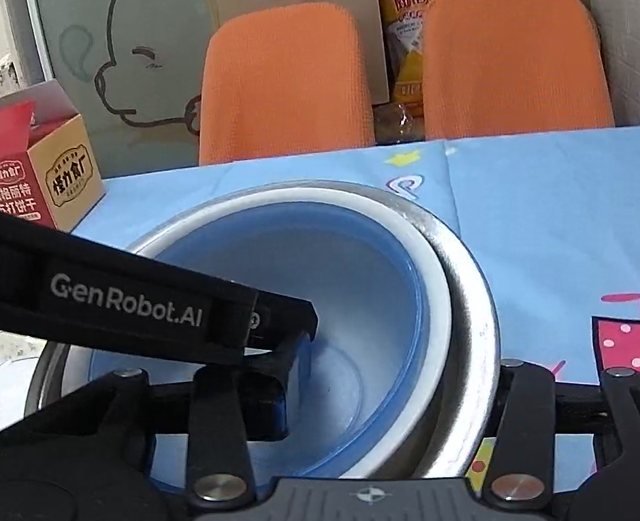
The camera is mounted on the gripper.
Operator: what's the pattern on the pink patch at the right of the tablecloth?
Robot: white polka dots
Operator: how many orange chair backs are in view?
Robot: two
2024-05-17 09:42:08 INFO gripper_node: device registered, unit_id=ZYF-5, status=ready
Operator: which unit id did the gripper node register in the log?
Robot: The gripper node registered unit id ZYF-5.
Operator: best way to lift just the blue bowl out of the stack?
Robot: Pinch it by its rim and lift straight up slowly so the bowls under it stay put.
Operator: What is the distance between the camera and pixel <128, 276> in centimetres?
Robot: 8.4 cm.
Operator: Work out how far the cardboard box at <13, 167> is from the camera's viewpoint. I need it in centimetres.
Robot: 45.5 cm.
